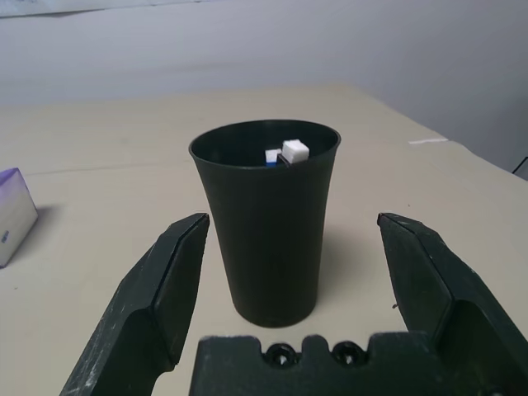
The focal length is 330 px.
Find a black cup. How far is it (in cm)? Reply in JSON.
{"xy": [268, 209], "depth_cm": 16.2}
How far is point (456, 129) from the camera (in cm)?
150.7
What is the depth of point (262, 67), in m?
1.22
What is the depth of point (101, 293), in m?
0.25
